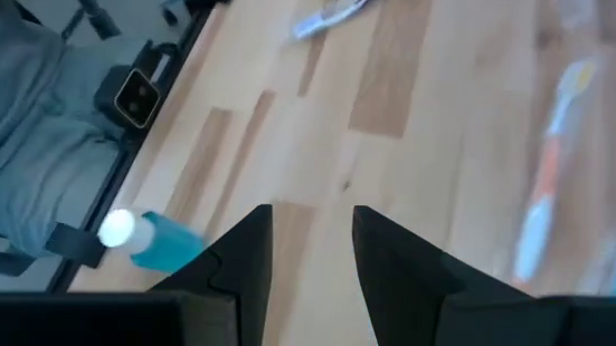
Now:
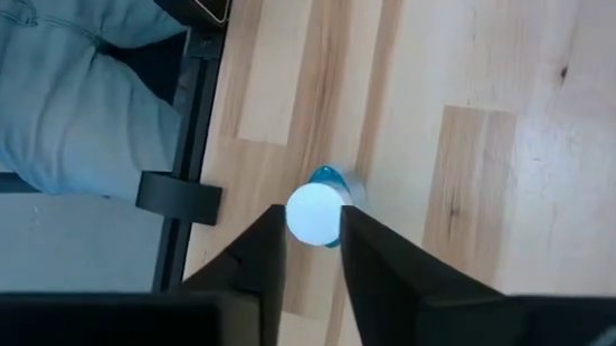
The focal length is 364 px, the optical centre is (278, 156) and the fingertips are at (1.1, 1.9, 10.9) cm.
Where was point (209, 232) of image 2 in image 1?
[90, 273]
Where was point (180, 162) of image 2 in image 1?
[89, 220]
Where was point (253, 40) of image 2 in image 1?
[161, 144]
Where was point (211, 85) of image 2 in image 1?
[126, 167]
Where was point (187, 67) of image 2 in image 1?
[115, 155]
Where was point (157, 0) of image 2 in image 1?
[99, 108]
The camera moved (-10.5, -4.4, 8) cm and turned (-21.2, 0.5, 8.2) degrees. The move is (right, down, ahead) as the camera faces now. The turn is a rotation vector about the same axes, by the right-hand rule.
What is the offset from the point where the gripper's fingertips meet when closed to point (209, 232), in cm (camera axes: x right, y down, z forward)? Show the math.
Match in image 1: (90, 273)
Lens distortion: small
Without the rotation = (90, 273) rotated by (21.2, -0.5, -8.2) degrees = (105, 159)
Parallax in x = 105 - 209 = -104 px
Pixels from centre = 105 - 278 = -173 px
Depth = (focal length * move right - pixels from centre * move ahead) / parallax = (364 * (-10.5) - (-173) * 8) / (-104) = (-3822 - (-1384)) / (-104) = -2438 / (-104) = 23.4 cm
Right of the camera = (x - centre x) * depth / focal length = (209 - 278) * 23.4 / 364 = -4.4 cm
Down from the camera = (y - centre y) * depth / focal length = (232 - 156) * 23.4 / 364 = 4.9 cm
From the fingertips = (right, down, depth) - fingertips = (-4.4, 4.9, 23.4) - (1.1, 1.9, 10.9) = (-5.5, 3.0, 12.5) cm
If I closed now, would that point be between the fingertips? no
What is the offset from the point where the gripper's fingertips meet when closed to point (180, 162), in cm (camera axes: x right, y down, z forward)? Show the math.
Match in image 1: (89, 220)
Lens distortion: small
Without the rotation = (89, 220) rotated by (21.2, -0.5, -8.2) degrees = (88, 111)
Parallax in x = 88 - 180 = -92 px
Pixels from centre = 88 - 278 = -190 px
Depth = (focal length * move right - pixels from centre * move ahead) / parallax = (364 * (-10.5) - (-190) * 8) / (-92) = (-3822 - (-1520)) / (-92) = -2302 / (-92) = 25.0 cm
Right of the camera = (x - centre x) * depth / focal length = (180 - 278) * 25.0 / 364 = -6.7 cm
Down from the camera = (y - centre y) * depth / focal length = (162 - 156) * 25.0 / 364 = 0.4 cm
From the fingertips = (right, down, depth) - fingertips = (-6.7, 0.4, 25.0) - (1.1, 1.9, 10.9) = (-7.8, -1.5, 14.1) cm
If I closed now, would that point be between the fingertips? no
